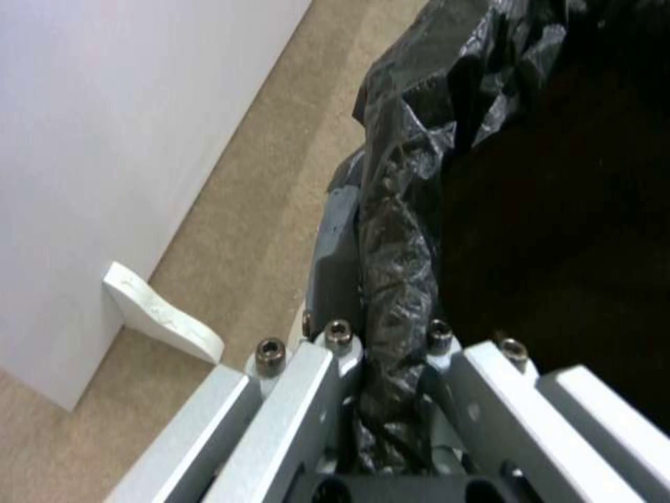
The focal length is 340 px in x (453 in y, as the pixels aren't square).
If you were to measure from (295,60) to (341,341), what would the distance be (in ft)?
2.587

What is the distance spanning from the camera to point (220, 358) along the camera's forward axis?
49.2 centimetres

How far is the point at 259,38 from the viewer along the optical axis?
0.656m

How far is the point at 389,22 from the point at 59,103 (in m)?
0.834

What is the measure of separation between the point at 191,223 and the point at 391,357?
551 millimetres

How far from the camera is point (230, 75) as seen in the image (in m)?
0.586

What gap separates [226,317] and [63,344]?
0.653 ft

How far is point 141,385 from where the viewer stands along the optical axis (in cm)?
46.5

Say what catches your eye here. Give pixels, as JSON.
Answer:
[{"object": "black bag", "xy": [397, 231]}]

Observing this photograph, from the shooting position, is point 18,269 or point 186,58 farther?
point 186,58

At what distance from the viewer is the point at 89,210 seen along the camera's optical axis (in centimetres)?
36.4

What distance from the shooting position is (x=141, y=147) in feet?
1.366

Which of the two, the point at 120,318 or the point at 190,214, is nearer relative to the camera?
the point at 120,318

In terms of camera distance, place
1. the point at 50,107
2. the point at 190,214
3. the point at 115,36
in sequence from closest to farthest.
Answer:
1. the point at 50,107
2. the point at 115,36
3. the point at 190,214

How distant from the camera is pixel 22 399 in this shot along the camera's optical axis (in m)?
0.438

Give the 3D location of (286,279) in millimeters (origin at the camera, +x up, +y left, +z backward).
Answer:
(-35, 78, -564)

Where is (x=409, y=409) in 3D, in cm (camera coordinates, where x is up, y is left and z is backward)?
(-3.1, -2.0, -8.9)

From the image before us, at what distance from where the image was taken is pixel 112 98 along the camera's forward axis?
13.90 inches
